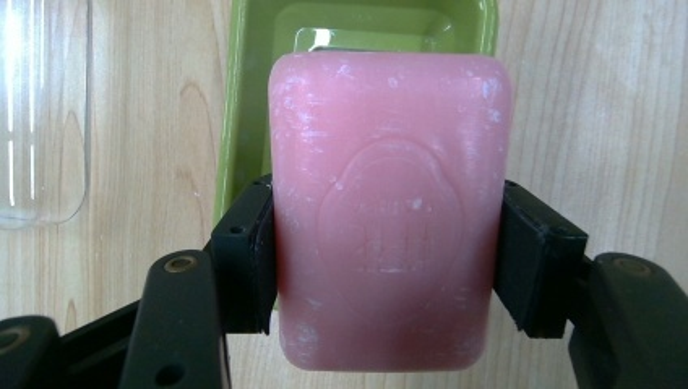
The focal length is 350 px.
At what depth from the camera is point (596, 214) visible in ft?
0.49

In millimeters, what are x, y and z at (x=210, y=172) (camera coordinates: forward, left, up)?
(168, 63, 10)

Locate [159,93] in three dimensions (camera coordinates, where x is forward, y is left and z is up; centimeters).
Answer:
(16.9, 8.8, 4.9)

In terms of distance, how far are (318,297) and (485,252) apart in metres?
0.04

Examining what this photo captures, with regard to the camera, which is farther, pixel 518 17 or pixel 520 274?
pixel 518 17

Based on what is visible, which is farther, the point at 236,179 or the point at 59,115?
the point at 59,115

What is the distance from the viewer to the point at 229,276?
0.07 m

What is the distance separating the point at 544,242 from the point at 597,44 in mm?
122

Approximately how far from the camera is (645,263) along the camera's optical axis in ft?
0.23

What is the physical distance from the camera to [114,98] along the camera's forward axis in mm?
172

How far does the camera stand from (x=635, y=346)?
0.05 m

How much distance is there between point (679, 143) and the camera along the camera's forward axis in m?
0.14

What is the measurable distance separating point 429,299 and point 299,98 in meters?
0.05

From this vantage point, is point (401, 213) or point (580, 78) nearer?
point (401, 213)

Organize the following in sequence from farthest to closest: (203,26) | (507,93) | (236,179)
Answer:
(203,26) → (236,179) → (507,93)

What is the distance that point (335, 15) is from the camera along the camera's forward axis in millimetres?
131

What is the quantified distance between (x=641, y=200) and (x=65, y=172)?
26.9 centimetres

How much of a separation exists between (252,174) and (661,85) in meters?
0.17

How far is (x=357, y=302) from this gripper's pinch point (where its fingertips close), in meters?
0.04

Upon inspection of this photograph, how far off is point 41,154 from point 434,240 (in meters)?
0.20

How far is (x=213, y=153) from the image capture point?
0.549 feet

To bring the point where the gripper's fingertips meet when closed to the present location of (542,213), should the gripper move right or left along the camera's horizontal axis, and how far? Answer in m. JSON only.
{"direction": "right", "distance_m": 0.033}

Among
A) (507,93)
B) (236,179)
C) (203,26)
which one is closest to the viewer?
(507,93)

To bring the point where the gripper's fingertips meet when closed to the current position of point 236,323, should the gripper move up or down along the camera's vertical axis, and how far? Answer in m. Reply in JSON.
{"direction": "down", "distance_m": 0.022}

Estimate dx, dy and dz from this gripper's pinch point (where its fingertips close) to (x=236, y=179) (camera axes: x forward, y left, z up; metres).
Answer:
(0.016, 0.050, 0.012)

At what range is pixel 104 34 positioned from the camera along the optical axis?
170 mm

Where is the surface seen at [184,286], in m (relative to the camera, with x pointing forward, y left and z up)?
(0.064, 0.029, -0.017)
